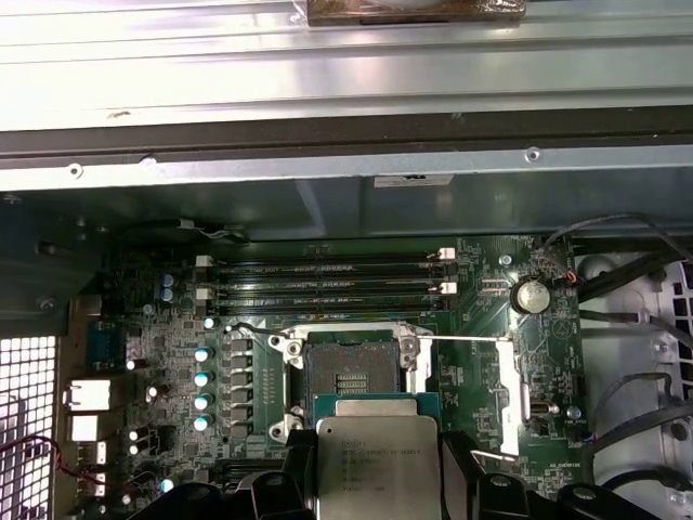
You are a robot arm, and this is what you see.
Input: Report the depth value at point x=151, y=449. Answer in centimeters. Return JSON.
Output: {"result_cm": 26}
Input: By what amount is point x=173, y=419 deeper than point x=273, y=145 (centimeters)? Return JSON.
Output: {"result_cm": 14}
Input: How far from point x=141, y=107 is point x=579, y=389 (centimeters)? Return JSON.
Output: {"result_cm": 35}
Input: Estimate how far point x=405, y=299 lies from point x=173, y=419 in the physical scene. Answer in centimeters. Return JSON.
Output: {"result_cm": 16}
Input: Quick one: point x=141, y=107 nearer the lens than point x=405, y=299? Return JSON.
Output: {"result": false}
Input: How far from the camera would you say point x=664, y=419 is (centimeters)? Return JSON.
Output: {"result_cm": 20}
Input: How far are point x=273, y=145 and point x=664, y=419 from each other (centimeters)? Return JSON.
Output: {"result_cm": 21}
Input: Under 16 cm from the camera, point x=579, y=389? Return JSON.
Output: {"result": false}
